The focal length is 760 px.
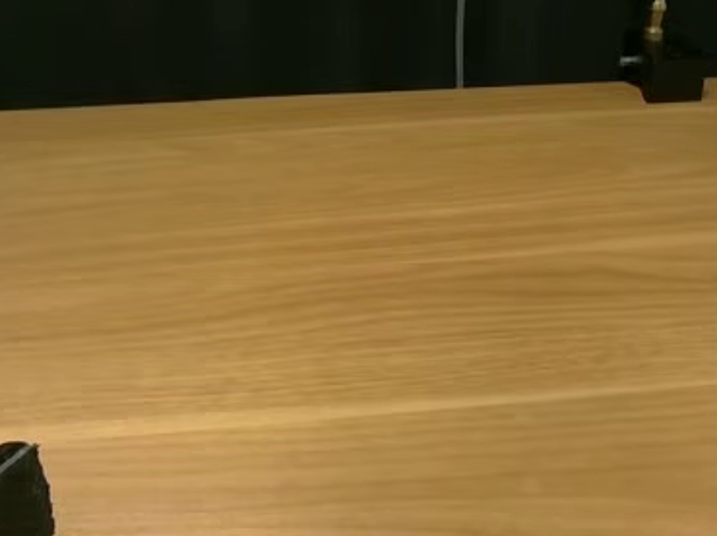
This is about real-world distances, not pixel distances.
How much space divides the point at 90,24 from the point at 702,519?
60.6 centimetres

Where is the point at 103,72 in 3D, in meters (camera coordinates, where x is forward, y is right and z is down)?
(0.677, -0.226, -0.175)

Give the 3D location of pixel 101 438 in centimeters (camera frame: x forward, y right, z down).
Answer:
(31.1, -10.2, 6.8)

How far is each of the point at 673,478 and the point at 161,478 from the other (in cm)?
19.1

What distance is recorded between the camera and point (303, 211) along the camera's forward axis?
0.453 m

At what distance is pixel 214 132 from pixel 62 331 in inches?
8.94

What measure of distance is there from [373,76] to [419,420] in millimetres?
444

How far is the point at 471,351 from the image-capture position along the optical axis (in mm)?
344

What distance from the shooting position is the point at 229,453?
0.301 m

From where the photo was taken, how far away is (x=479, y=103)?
0.581 m

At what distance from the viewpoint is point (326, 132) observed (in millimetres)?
546

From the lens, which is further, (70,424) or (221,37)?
(221,37)

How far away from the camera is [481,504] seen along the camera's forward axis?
27.5cm

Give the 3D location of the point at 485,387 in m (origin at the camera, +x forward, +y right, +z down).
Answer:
(0.324, 0.054, 0.051)

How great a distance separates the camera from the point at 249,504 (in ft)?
0.922

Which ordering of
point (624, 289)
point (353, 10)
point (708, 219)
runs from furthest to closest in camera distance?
point (353, 10) > point (708, 219) > point (624, 289)

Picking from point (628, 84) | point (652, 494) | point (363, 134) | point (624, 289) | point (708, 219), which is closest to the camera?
point (652, 494)

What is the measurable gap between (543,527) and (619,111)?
0.383 m

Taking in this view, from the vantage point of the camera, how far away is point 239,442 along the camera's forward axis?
12.02 inches

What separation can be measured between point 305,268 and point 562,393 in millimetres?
152

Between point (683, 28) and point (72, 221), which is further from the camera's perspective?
point (683, 28)

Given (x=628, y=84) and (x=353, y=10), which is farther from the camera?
(x=353, y=10)

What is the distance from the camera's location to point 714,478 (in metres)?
0.278
